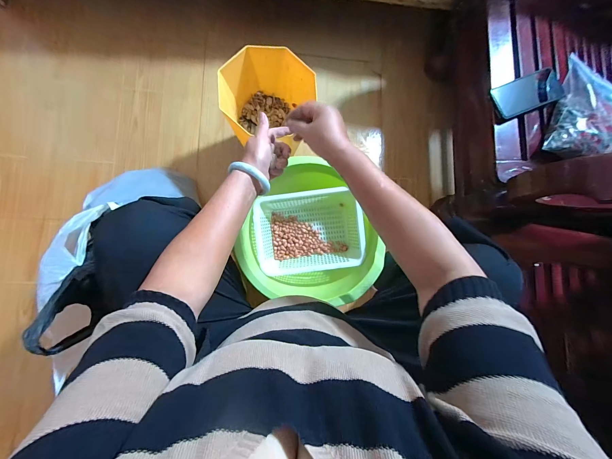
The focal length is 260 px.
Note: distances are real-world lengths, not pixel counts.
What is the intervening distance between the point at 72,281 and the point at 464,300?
23.89 inches

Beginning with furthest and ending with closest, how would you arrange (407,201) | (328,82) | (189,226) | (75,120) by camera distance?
(328,82) > (75,120) > (189,226) > (407,201)

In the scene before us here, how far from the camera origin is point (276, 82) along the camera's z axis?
0.679m

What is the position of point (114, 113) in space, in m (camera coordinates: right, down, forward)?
(-0.574, -0.347, 0.782)

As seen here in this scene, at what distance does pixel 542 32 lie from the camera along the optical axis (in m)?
0.643

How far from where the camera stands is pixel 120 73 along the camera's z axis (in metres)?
0.805

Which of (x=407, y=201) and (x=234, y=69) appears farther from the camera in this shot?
(x=234, y=69)

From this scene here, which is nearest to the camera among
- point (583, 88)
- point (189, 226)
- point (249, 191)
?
point (189, 226)

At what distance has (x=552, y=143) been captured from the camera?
0.558 metres

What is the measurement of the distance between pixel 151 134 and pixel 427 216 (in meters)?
0.829

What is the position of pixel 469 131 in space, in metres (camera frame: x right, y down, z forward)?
(0.440, -0.265, 0.703)

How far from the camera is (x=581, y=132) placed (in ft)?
1.808

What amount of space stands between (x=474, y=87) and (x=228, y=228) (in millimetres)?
727

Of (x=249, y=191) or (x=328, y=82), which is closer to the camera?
(x=249, y=191)

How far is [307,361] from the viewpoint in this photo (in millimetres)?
259

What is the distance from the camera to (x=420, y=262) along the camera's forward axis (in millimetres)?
318

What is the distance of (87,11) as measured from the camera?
0.795 m

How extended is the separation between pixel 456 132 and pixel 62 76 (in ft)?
3.915

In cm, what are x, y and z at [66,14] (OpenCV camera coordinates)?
(-72.1, -64.8, 78.7)

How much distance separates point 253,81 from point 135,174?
385mm

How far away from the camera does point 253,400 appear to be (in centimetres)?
21.5

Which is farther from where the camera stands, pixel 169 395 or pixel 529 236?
pixel 529 236

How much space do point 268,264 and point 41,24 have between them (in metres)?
0.992
